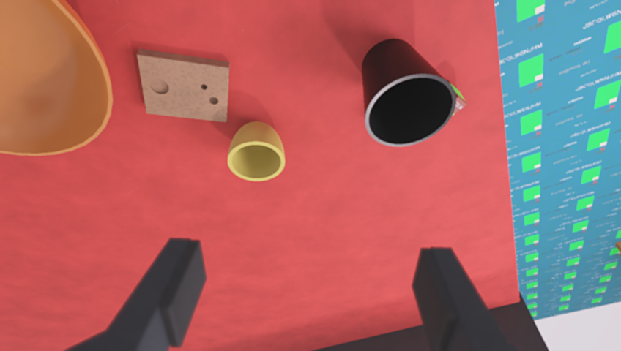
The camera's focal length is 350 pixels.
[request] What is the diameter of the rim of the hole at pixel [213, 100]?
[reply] Approx. 0.009 m
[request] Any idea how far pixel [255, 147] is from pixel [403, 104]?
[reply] Approx. 0.169 m
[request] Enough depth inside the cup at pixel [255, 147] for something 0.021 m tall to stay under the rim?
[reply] Yes
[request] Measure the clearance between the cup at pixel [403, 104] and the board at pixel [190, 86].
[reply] Approx. 0.123 m
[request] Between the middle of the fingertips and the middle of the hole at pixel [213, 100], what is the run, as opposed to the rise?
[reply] Approx. 0.147 m
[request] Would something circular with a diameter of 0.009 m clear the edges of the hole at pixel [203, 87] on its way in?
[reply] No
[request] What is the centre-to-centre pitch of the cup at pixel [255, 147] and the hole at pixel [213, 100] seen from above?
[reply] Approx. 0.068 m
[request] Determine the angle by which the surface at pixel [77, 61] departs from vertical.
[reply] Approx. 56 degrees
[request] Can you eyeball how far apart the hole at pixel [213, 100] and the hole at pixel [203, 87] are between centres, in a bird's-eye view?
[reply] Approx. 0.017 m
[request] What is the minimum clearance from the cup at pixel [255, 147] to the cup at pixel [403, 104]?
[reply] Approx. 0.096 m
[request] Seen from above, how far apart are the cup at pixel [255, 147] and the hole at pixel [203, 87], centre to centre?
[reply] Approx. 0.085 m
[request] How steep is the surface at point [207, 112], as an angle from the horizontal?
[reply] Approx. 0 degrees
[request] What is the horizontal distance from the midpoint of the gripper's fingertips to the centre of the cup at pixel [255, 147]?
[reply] Approx. 0.189 m
